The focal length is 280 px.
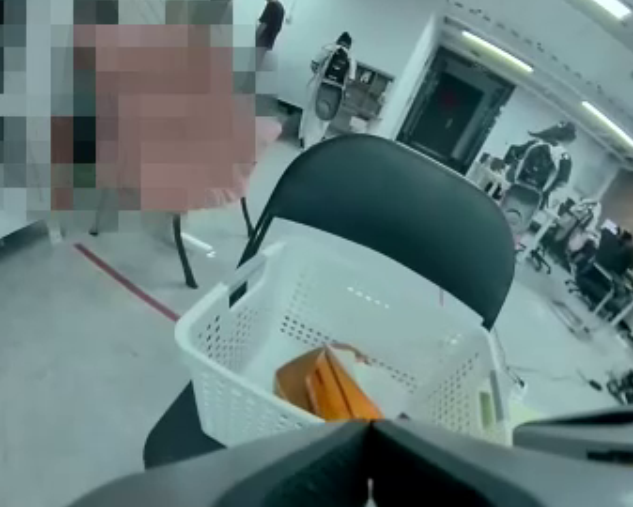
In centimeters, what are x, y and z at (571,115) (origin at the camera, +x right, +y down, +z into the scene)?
(463.4, -276.1, 375.6)

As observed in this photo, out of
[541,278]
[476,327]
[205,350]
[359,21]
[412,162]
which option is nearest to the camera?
[205,350]

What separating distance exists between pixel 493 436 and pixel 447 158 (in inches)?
241.64

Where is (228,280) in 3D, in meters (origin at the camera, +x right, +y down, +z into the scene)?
(-0.095, 0.028, 0.303)

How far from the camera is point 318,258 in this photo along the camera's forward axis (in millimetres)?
427

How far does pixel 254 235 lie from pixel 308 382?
25.1cm

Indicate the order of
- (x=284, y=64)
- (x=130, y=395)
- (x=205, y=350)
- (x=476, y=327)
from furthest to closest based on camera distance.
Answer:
(x=284, y=64) > (x=130, y=395) > (x=476, y=327) > (x=205, y=350)

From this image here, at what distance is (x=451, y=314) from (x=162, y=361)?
84.4 centimetres

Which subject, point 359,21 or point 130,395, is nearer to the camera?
point 130,395

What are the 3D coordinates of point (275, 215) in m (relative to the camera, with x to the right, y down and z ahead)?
(-0.069, -0.064, 0.472)

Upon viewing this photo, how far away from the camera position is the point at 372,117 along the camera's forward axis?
12.015ft

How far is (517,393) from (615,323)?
3.446m

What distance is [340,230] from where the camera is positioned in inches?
18.28

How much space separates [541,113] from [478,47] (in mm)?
1790

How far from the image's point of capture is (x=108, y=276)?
3.259 feet

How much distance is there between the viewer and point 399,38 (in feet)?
10.597

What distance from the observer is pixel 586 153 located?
374.3 cm

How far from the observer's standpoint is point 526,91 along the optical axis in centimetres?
416.5

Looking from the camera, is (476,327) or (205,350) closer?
(205,350)

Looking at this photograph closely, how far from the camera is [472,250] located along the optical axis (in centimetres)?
42.5

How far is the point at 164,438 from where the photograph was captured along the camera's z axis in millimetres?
320

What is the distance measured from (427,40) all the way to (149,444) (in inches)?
201.86

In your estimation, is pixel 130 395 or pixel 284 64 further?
pixel 284 64
